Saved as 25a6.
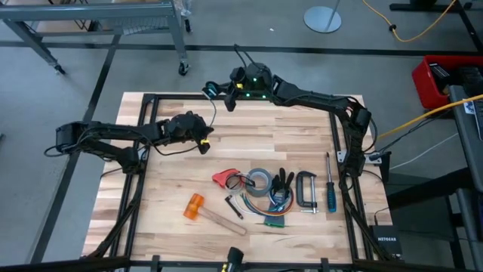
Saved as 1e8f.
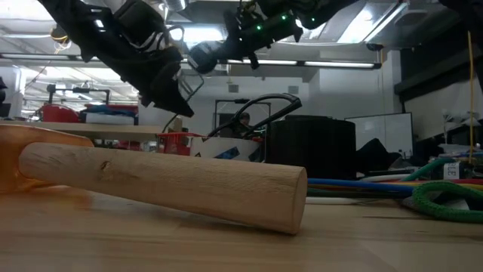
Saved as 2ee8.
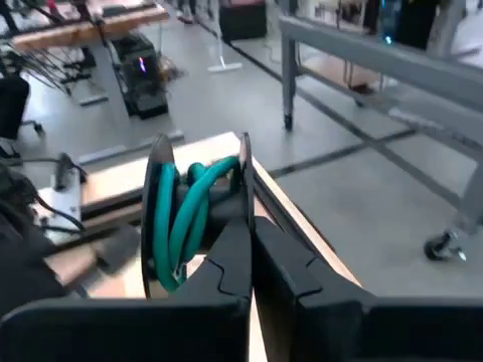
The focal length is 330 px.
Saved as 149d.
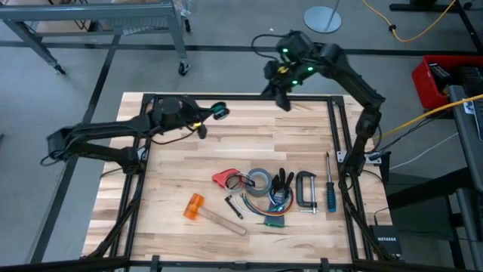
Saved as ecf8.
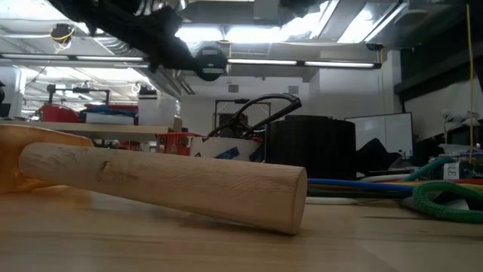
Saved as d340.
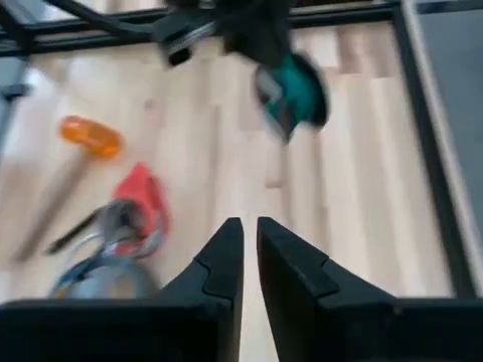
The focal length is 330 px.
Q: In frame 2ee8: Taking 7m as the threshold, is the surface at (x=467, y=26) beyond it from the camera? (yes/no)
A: No.
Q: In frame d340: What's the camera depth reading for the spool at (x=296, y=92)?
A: Estimated at 0.28m.
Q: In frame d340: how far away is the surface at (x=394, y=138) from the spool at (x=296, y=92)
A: Straight line: 0.30m.
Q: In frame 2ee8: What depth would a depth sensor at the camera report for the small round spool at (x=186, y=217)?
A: I'd say 0.11m.
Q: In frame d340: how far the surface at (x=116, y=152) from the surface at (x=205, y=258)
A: Roughly 0.52m in a straight line.
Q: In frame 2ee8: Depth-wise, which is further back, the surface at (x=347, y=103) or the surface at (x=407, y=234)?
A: That would be the surface at (x=347, y=103).
